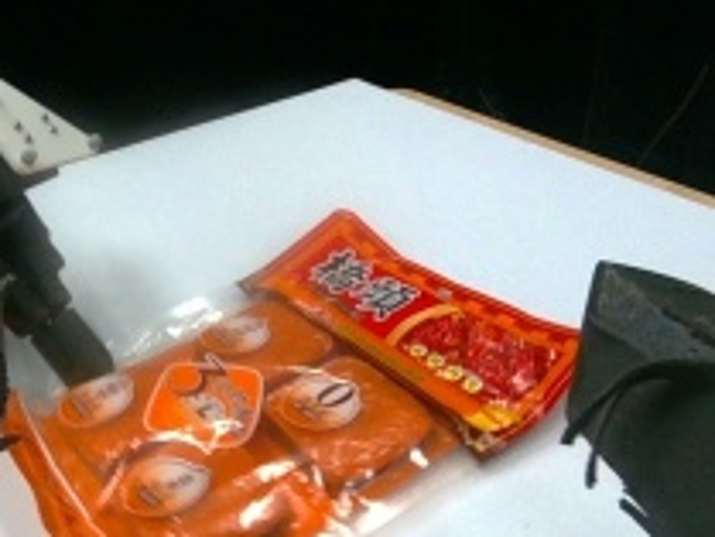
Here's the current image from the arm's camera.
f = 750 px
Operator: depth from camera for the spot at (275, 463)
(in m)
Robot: around 0.313 m
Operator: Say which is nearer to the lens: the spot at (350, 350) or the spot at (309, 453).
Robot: the spot at (309, 453)
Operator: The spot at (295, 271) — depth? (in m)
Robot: around 0.437 m
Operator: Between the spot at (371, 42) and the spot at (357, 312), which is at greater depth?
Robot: the spot at (371, 42)
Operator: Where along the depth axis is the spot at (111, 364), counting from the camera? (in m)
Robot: around 0.363 m
